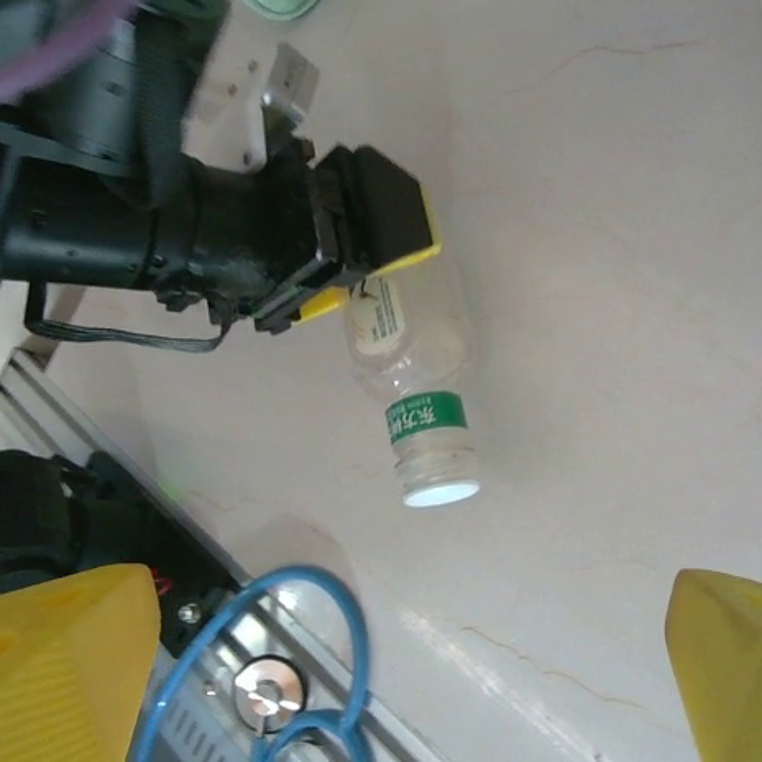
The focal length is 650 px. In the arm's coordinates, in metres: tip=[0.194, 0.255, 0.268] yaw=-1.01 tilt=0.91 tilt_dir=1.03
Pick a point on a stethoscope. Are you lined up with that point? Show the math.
Stethoscope: at (270, 693)
Spot straight below the gripper: (679, 587)
Offset right in the picture ≈ -0.241 m
Offset up in the picture ≈ -0.065 m
Picture right, in the arm's axes = (cos(yaw), sin(yaw)) = (cos(-1.01), sin(-1.01)) = (0.532, -0.847)
Picture up, in the arm's axes = (-sin(yaw), cos(yaw)) = (0.847, 0.532)
Move = offset right * picture right + offset up * picture up = -0.241 * (0.532, -0.847) + (-0.065) * (0.847, 0.532) = (-0.183, 0.170) m
Target = tip + move = (0.194, 0.255) + (-0.183, 0.170) = (0.011, 0.425) m
Distance to move = sqrt((-0.183)^2 + 0.170^2) = 0.250 m
Lined up (within 0.02 m)? 0.250 >= 0.02, so no
